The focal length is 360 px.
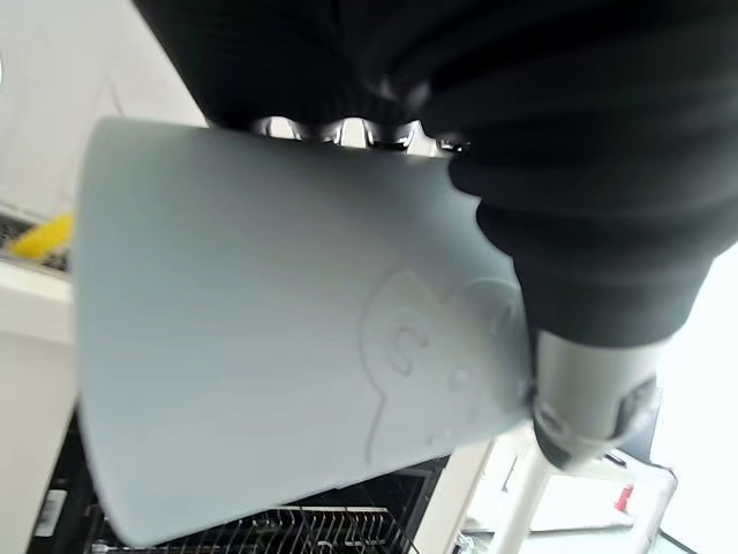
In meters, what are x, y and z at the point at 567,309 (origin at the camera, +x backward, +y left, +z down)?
(-0.067, -0.036, 0.002)

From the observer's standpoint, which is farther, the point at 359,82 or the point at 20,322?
the point at 20,322

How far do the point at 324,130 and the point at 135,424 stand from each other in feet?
0.246

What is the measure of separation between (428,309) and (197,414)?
50 mm

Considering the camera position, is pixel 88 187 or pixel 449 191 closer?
pixel 88 187

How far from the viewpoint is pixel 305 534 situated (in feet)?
1.872

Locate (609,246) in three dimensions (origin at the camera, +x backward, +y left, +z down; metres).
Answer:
(-0.055, -0.036, -0.008)

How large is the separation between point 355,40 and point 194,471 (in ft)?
0.258

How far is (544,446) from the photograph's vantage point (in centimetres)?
9.7

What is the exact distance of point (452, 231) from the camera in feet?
0.279

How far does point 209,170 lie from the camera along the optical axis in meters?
0.070

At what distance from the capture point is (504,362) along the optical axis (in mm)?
88

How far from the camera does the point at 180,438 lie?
6.4 cm

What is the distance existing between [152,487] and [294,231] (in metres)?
0.054

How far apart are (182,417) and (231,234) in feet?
0.112

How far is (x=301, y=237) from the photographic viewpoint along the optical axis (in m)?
0.072

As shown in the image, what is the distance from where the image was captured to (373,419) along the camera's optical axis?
0.250ft

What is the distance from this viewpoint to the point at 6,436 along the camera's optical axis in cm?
34.1

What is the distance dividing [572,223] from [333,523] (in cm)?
66.7

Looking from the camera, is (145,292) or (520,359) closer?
(145,292)

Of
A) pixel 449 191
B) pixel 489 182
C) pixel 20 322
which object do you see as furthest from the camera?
pixel 20 322

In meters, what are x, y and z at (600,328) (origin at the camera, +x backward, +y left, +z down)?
(-0.066, -0.041, 0.005)

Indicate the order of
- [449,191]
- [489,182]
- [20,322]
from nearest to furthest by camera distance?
[489,182] < [449,191] < [20,322]
